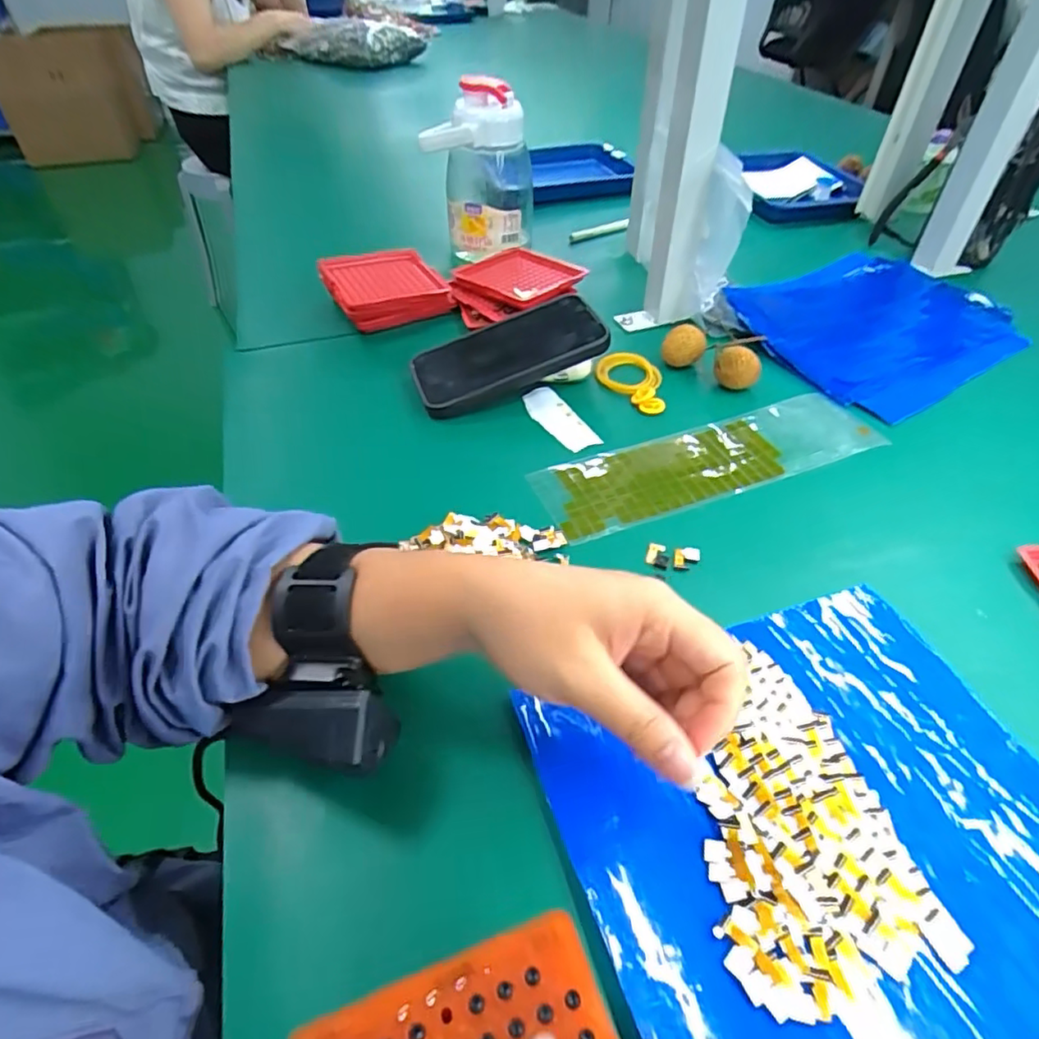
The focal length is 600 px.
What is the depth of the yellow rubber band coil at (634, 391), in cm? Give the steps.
Edge pixels: (599, 360), (665, 408)
Real span parallel to the image plane ≈ 7.0 cm
Apparent span = sqrt((665 - 599)^2 + (408 - 360)^2) = 82 px
Depth = focal length * real span / apparent span = 600 * 7.0 / 82 = 51.2 cm
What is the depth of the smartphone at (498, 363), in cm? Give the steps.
Edge pixels: (418, 396), (602, 322)
Real span parallel to the image plane ≈ 16.4 cm
Apparent span = sqrt((602 - 418)^2 + (396 - 322)^2) = 198 px
Depth = focal length * real span / apparent span = 600 * 16.4 / 198 = 49.7 cm
